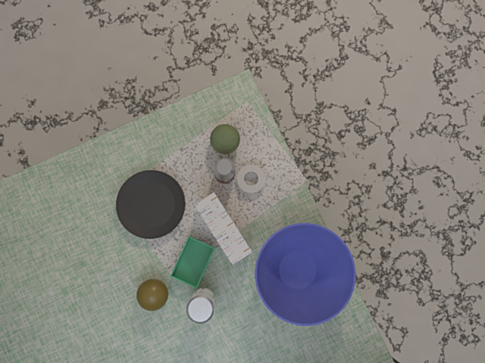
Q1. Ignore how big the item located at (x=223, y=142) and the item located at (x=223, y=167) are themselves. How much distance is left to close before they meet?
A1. 16 millimeters.

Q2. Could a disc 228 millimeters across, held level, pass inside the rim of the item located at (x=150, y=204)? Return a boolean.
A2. False

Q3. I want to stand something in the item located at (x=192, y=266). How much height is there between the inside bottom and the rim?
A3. 31 millimeters.

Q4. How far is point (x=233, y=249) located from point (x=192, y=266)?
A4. 136 millimeters.

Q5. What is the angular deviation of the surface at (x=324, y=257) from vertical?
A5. 34°.

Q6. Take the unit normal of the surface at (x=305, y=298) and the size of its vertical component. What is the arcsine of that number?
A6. 34°.

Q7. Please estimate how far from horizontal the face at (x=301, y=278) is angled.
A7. 0°.

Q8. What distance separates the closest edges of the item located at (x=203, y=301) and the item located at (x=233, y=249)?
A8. 75 millimeters.

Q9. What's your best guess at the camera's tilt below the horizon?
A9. 83°.

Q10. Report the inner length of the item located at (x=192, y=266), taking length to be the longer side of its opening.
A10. 88 millimeters.

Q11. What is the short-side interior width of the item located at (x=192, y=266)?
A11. 57 millimeters.

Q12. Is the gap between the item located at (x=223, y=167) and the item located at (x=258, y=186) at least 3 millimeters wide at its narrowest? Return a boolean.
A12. True

